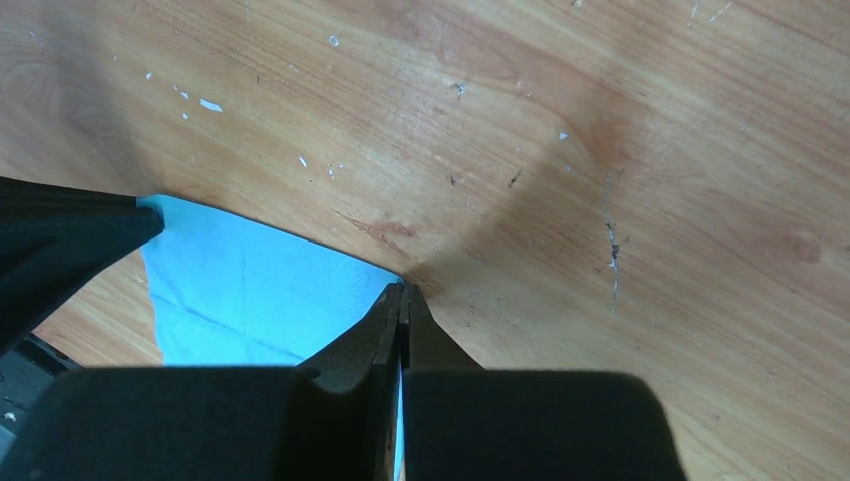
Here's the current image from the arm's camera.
### Check whether the light-blue cloth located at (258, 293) sits less than 17 centimeters away from the jaw tips. (yes/no)
Yes.

